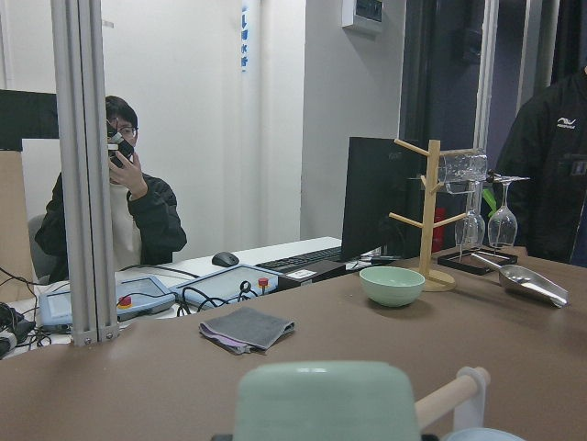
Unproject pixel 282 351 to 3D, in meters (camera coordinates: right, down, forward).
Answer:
(-0.019, 0.204, 0.680)

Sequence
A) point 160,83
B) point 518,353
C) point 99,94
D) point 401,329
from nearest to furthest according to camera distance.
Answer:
point 99,94
point 518,353
point 401,329
point 160,83

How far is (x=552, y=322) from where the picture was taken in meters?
0.810

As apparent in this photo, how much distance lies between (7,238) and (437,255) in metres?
1.192

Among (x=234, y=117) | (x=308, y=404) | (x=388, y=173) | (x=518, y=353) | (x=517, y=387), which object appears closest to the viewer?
(x=308, y=404)

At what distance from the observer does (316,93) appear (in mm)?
2544

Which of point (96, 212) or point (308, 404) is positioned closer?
point (308, 404)

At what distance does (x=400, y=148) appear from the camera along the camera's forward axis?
1302 millimetres

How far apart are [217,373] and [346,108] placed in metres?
2.362

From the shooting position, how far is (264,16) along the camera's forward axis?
8.536 ft

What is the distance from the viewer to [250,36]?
2592 mm

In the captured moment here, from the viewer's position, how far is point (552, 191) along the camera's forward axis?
1.409 m

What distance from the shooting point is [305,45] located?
2.433m

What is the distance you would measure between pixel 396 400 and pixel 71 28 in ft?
2.200

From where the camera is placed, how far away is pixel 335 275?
126.8cm

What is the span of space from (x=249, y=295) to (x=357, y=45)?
7.052 feet

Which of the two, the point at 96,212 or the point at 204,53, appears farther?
the point at 204,53

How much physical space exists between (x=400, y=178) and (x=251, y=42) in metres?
1.708

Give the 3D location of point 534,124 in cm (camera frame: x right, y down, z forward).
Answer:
(80.6, -33.0, 142.9)

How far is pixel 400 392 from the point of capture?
133 mm

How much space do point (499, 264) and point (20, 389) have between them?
3.660ft

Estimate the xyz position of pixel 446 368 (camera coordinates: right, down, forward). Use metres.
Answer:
(0.227, 0.217, 0.636)

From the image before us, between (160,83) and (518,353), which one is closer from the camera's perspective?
(518,353)
